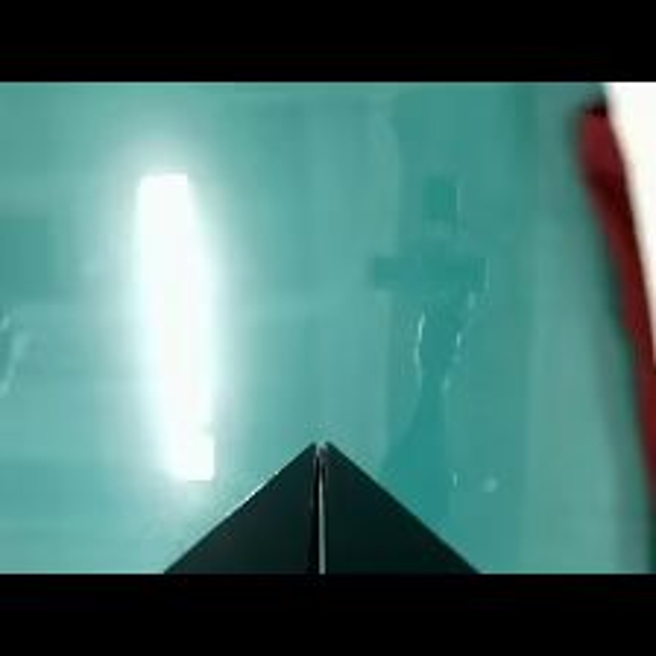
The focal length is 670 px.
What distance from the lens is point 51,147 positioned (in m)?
0.440

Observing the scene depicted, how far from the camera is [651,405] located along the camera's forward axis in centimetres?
41.8

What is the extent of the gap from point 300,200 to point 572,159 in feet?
0.551

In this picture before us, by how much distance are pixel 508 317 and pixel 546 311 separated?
0.024 meters

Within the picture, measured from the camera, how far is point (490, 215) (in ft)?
1.358

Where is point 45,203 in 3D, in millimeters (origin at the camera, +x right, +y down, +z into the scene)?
(-158, -106, 443)

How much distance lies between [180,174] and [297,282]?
10.4 centimetres

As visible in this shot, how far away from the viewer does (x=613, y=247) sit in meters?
0.418

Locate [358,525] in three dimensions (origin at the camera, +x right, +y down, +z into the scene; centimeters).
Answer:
(1.4, 3.0, 12.5)

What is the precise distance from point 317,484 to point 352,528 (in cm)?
1.7

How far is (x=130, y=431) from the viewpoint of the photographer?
1.476 feet

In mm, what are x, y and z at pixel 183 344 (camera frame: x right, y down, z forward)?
(-67, -13, 443)

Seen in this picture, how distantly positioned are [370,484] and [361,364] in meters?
0.292

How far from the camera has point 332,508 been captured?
13.8 cm

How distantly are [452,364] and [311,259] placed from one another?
112mm

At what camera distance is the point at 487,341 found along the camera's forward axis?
42.2cm

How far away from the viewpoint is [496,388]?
16.72 inches

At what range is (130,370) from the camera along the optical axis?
17.60 inches
